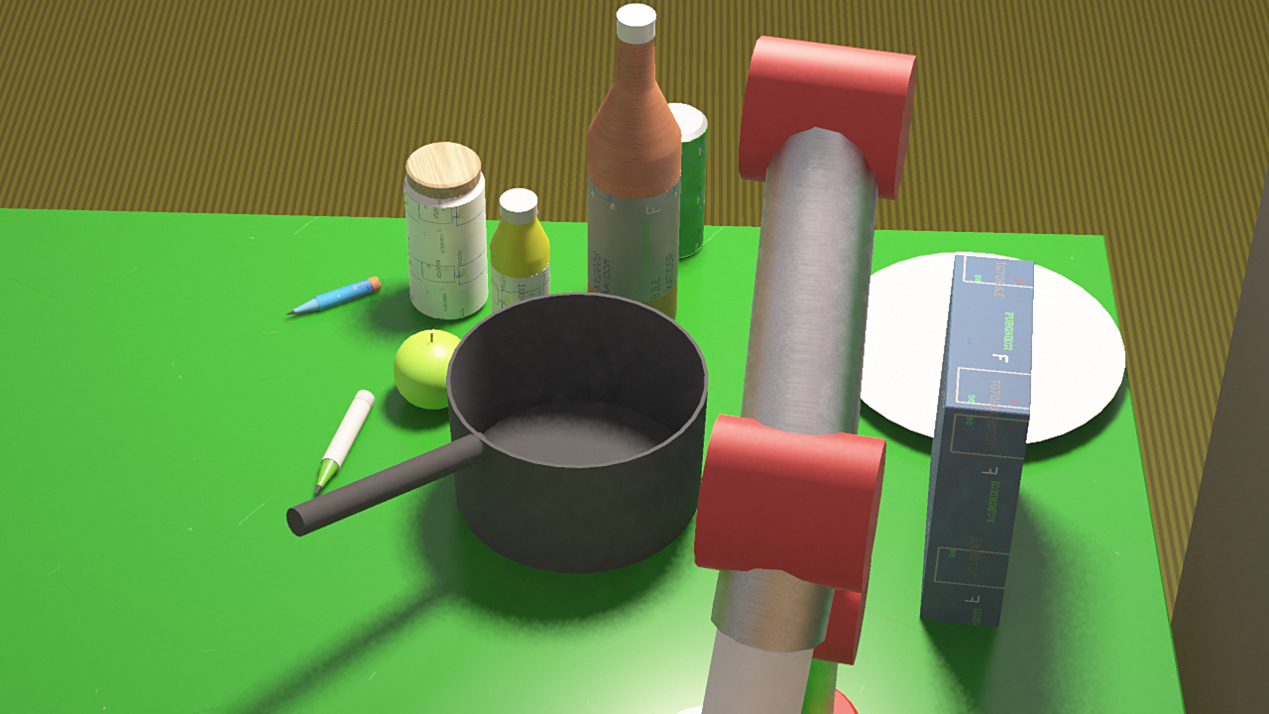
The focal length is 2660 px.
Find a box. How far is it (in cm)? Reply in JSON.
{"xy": [979, 439], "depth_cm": 186.9}
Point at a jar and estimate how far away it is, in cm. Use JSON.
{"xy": [446, 230], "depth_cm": 217.7}
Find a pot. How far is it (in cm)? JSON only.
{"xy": [561, 412], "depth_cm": 215.9}
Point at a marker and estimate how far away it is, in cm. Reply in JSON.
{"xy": [345, 436], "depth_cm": 211.8}
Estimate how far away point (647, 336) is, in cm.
210.3
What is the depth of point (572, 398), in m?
2.167
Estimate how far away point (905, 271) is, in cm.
227.9
